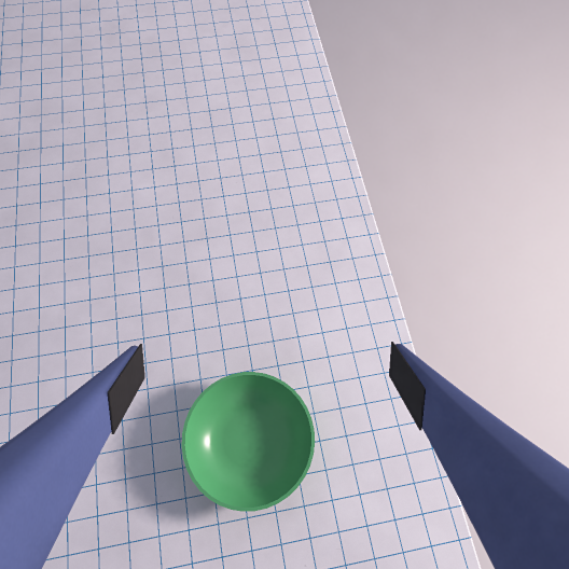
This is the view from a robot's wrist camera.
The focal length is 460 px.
Query: How far away does the bowl at pixel <248, 441> sit from the point where this was shot? Answer in meters.
Result: 0.438 m
Query: Tell me how far into the scene the spot at <12, 258> sits, measured from the camera. Answer in meters.
Result: 0.505 m
Query: Now determine: the spot at <518, 205> or the spot at <58, 161>, which is farther from the camera?
Result: the spot at <518, 205>
Query: Compute the depth of the spot at <119, 460> in camera coordinates. Answer in meters.
Result: 0.430 m
Query: What distance is the spot at <255, 138> from the camera at? Answer in meters.
Result: 0.582 m
Query: Could you estimate how far the spot at <14, 240> is from the camera? Answer in meters.
Result: 0.514 m
Query: Measure the straight-line distance from the spot at <58, 161> to the bowl at pixel <248, 441>. Answer in meters.
Result: 0.405 m
